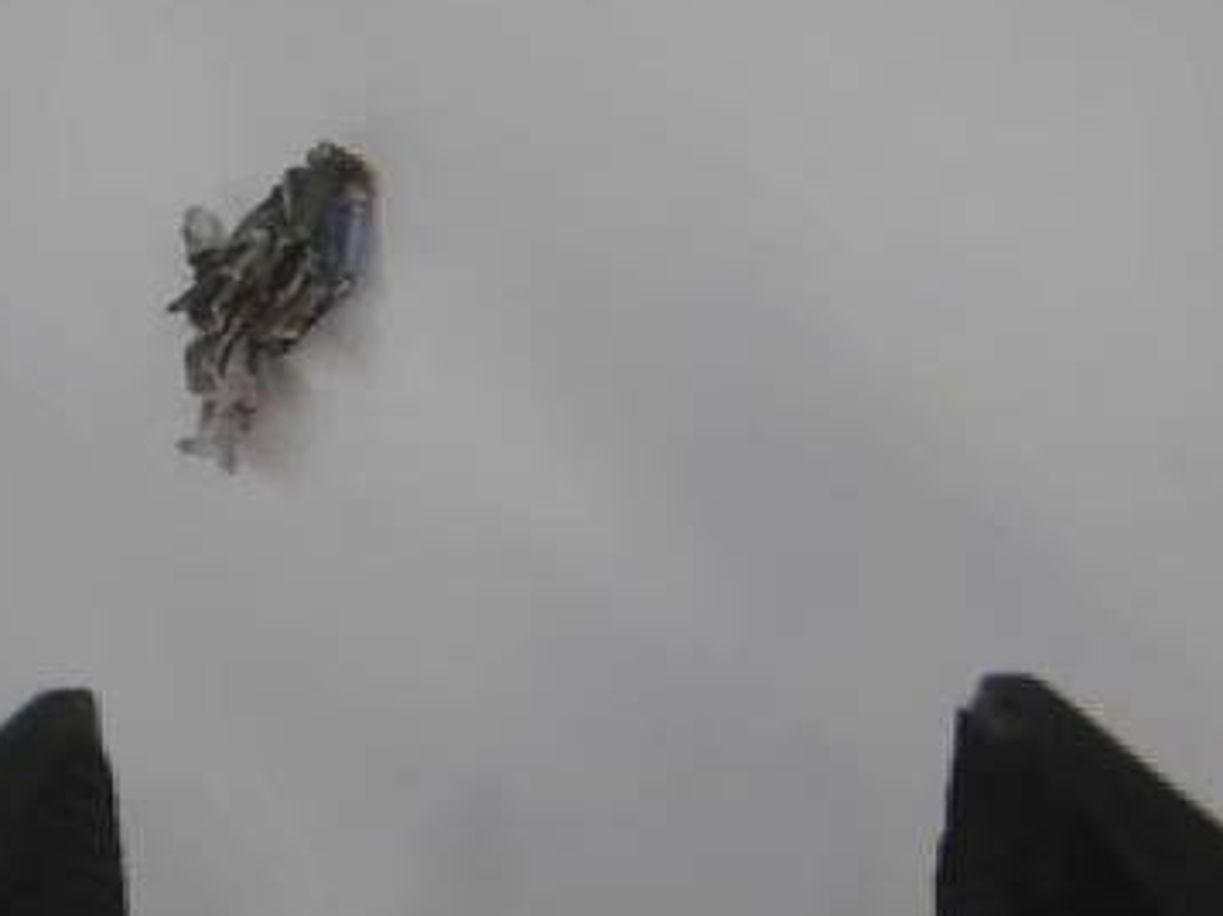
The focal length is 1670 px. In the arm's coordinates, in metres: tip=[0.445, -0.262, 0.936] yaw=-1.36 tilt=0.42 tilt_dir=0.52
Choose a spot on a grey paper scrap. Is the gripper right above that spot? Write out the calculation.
Grey paper scrap: at (268, 285)
Where the gripper would land: (630, 505)
Gap right in the image ≈ -0.059 m
Gap up in the image ≈ 0.037 m
Image right, in the arm's axes = (cos(yaw), sin(yaw)) = (cos(-1.36), sin(-1.36)) = (0.209, -0.978)
Image up, in the arm's axes = (-sin(yaw), cos(yaw)) = (0.978, 0.209)
Move = gap right · image right + gap up · image up = -0.059 · (0.209, -0.978) + 0.037 · (0.978, 0.209) = (0.024, 0.065) m
Goal = tip + move = (0.445, -0.262) + (0.024, 0.065) = (0.469, -0.197) m
Length of the move = √(0.024² + 0.065²) = 0.069 m
Lined up (within 0.02 m)? 0.069 ≥ 0.02, so no
